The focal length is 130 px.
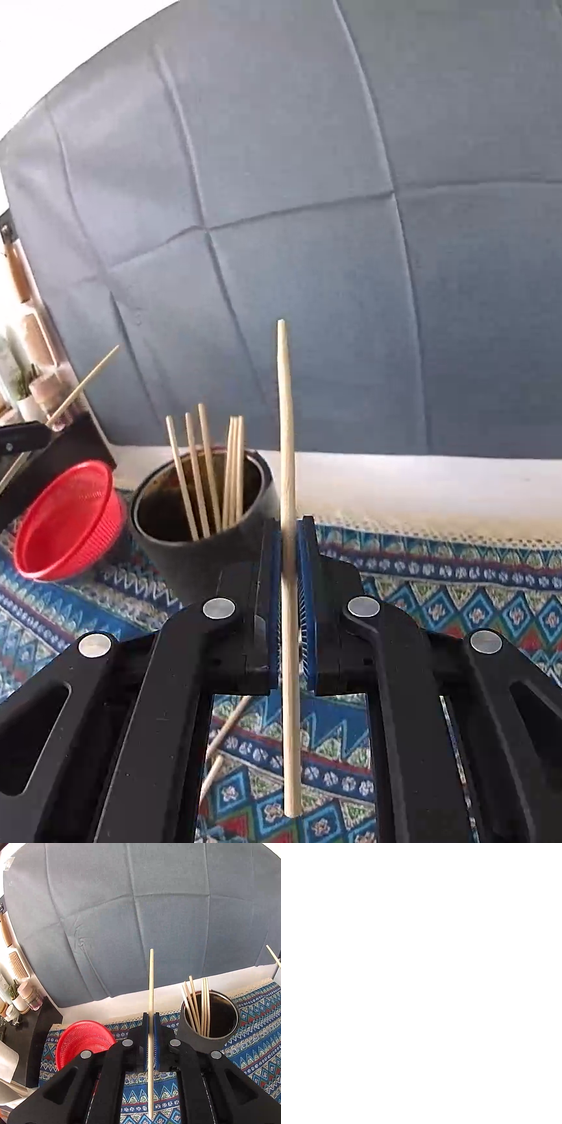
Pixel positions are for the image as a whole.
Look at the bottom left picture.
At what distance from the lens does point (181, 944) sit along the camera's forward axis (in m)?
0.369

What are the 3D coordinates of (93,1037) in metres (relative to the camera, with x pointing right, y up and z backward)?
(-0.128, -0.146, -0.323)

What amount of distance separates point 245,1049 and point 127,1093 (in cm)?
33.1

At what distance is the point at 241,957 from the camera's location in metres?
0.431

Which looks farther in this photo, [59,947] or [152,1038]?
[59,947]

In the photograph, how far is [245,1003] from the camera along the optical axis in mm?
358

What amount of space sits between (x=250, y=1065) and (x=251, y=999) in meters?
0.255

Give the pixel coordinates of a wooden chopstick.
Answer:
(150,981)

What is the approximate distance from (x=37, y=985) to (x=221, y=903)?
675 millimetres

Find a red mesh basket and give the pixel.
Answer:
(81,1039)

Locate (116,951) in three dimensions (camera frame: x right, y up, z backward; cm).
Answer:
(-6.6, 8.8, -36.0)

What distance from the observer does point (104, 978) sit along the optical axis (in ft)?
1.361

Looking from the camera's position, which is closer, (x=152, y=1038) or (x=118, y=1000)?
(x=152, y=1038)

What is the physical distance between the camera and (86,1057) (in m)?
0.065

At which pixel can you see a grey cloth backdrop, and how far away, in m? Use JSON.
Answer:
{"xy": [150, 918], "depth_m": 0.311}

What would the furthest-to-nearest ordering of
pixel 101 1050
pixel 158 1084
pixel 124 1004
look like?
1. pixel 124 1004
2. pixel 101 1050
3. pixel 158 1084

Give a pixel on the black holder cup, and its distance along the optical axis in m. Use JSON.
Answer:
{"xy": [224, 1018], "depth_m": 0.220}

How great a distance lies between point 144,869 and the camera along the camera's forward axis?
22.6 centimetres

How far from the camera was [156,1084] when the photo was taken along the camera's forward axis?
0.241 m

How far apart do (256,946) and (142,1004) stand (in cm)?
55.2

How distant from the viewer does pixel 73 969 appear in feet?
1.237
